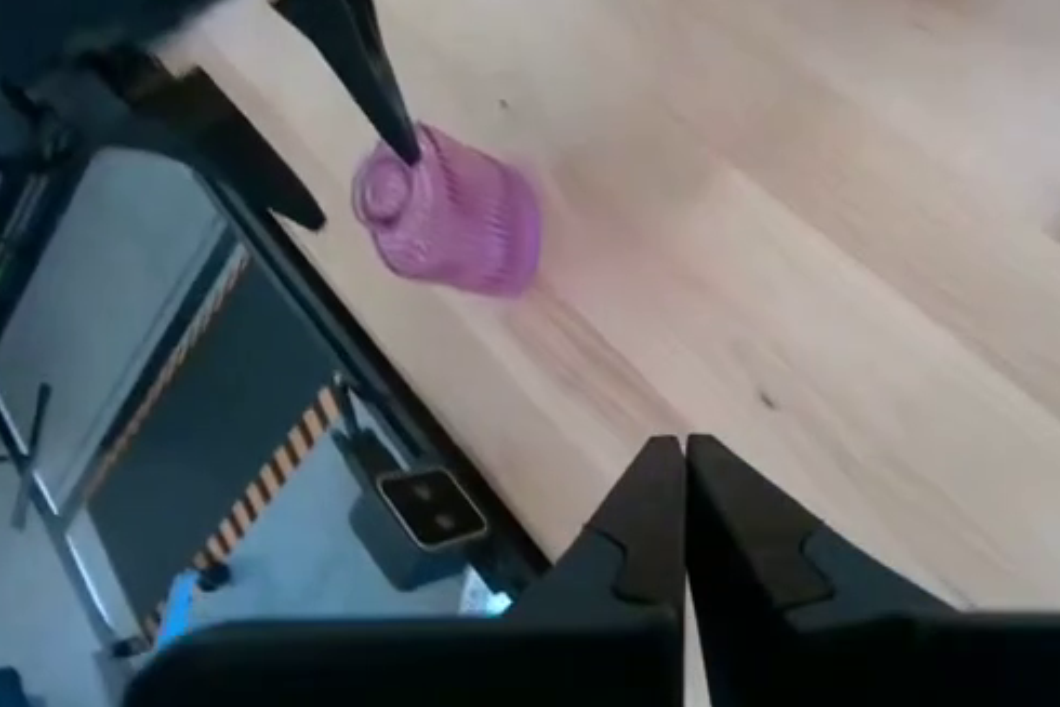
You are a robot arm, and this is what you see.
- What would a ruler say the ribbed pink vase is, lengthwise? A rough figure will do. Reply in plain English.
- 88mm.
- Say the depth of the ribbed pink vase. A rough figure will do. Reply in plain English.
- Depth: 282mm.
